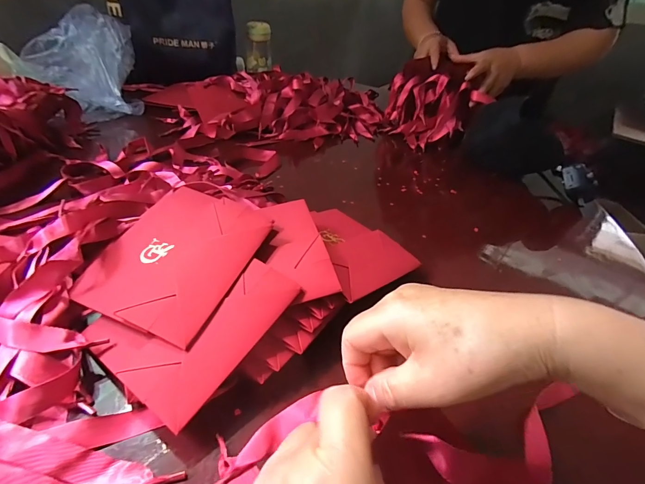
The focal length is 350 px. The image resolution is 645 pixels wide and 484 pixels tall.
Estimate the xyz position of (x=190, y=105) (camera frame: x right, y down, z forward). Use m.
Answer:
(-0.291, -0.301, 0.777)

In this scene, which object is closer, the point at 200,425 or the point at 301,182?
the point at 200,425

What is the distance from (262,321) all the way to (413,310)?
138 mm

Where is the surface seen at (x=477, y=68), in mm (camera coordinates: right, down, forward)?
(310, -347, 705)

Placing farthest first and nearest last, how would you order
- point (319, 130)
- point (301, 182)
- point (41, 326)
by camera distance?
point (319, 130)
point (301, 182)
point (41, 326)

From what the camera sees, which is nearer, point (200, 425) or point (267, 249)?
point (200, 425)

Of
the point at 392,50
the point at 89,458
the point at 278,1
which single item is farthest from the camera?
the point at 392,50

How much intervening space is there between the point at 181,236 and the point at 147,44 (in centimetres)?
84.1

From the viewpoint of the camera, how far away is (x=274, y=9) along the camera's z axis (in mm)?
1725

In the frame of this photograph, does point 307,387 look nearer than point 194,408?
No

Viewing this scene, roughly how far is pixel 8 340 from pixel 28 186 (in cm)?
36.1

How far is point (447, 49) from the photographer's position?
0.857 meters

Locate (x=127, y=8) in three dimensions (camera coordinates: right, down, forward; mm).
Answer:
(-479, -573, 868)

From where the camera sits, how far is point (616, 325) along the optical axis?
0.170 metres

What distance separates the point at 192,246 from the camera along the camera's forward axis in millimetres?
329

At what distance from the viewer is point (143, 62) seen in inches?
36.99

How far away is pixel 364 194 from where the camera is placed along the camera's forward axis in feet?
1.878

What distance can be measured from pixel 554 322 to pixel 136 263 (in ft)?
1.076

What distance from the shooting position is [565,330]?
0.169 m

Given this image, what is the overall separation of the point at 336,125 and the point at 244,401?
0.634m

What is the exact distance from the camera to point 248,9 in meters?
1.672

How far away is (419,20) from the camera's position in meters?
1.028

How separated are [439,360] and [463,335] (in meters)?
0.018
